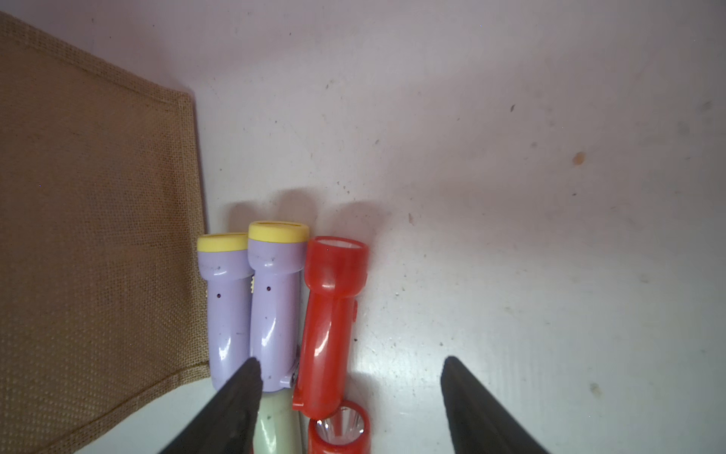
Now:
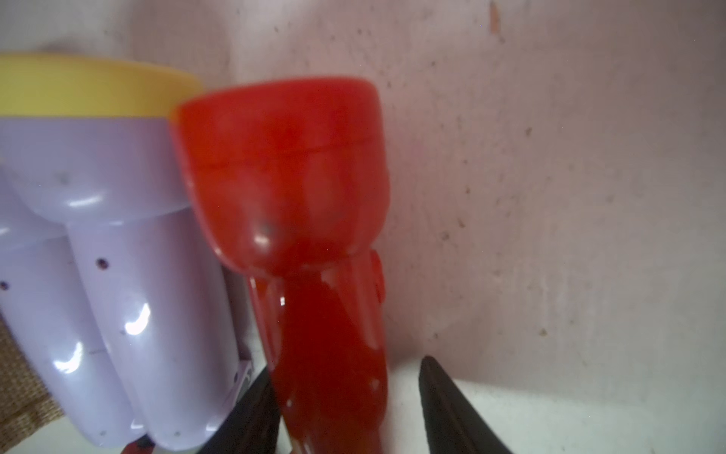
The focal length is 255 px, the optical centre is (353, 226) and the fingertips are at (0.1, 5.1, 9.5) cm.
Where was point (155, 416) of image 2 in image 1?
[265, 362]
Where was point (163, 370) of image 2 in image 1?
[274, 338]
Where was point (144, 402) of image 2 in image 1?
[263, 353]
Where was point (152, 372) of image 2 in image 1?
[270, 337]
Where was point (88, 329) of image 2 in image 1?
[239, 321]
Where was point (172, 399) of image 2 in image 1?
[273, 356]
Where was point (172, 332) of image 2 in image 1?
[281, 322]
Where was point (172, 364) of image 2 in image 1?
[278, 336]
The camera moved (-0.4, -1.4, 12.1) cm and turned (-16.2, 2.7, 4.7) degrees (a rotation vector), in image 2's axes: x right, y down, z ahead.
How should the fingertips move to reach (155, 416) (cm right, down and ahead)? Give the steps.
In image 1: (265, 362)
Lens distortion: small
Without the rotation = (265, 362) rotated by (16.2, -2.7, -4.7) degrees = (269, 287)
Shift in y = 287 - 416 = -129 px
Pixels from centre = 287 - 226 = 61 px
Depth = (focal length * move down - pixels from centre * move ahead) / shift = (255 * (-1.4) - 61 * 12.1) / (-129) = (-357 - 738.1) / (-129) = -1095.1 / (-129) = 8.5 cm
Right of the camera: about -6.6 cm
Down from the camera: about 6.0 cm
From the fingertips = (right, down, depth) - fingertips = (-6.6, 6.0, 8.5) - (0.1, 5.1, 9.5) = (-6.7, 0.9, -1.0) cm
If I closed now, would that point be between the fingertips? no
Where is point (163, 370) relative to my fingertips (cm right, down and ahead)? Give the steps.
In image 1: (274, 338)
Lens distortion: small
Without the rotation = (274, 338) rotated by (16.2, -2.7, -4.7) degrees = (274, 267)
Shift in x = 274 - 163 = 111 px
Pixels from centre = 274 - 353 = -79 px
Depth = (focal length * move right - pixels from centre * move ahead) / shift = (255 * (-0.4) - (-79) * 12.1) / 111 = (-102 - (-955.9)) / 111 = 853.9 / 111 = 7.7 cm
Right of the camera: about -5.7 cm
Down from the camera: about 4.1 cm
From the fingertips = (right, down, depth) - fingertips = (-5.7, 4.1, 7.7) - (0.1, 5.1, 9.5) = (-5.8, -1.0, -1.8) cm
If I closed now, would that point be between the fingertips? no
